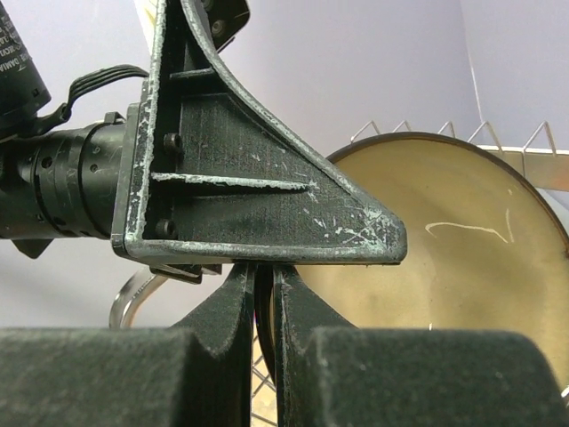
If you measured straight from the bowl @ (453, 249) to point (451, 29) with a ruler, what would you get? about 0.584 meters
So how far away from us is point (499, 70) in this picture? about 0.620 meters
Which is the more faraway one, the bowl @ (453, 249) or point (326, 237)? the bowl @ (453, 249)
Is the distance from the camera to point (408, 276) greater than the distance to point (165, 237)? yes
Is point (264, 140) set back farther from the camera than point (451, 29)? no
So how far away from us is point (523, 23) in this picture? about 0.530 meters
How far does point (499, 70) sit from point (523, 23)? about 0.096 meters
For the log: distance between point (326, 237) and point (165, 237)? about 0.048 meters
